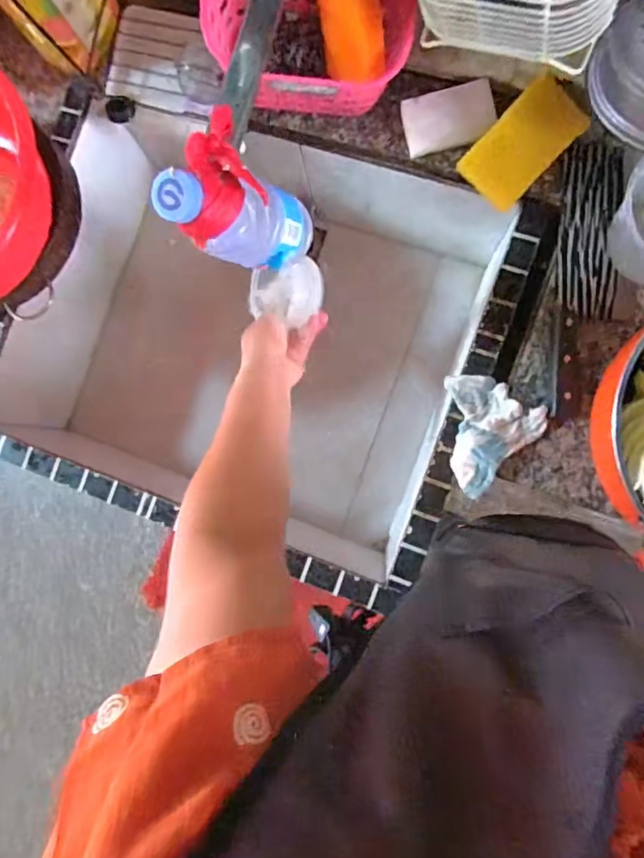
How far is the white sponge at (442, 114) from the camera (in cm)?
59.5
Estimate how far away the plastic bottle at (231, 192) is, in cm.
41.7
